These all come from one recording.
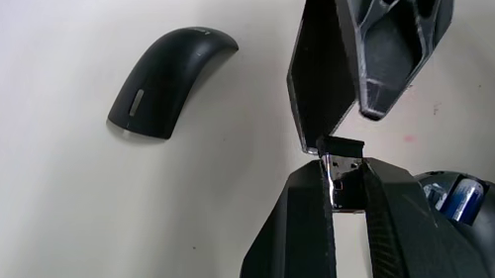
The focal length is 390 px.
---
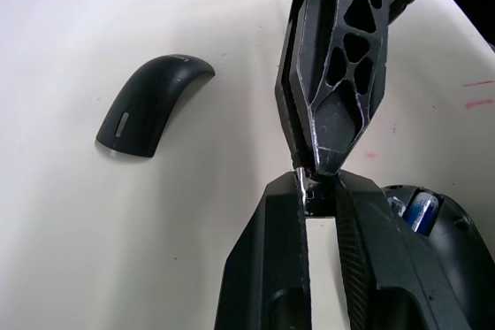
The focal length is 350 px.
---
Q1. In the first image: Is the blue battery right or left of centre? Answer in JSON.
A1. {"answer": "right"}

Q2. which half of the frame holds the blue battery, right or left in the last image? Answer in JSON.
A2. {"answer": "right"}

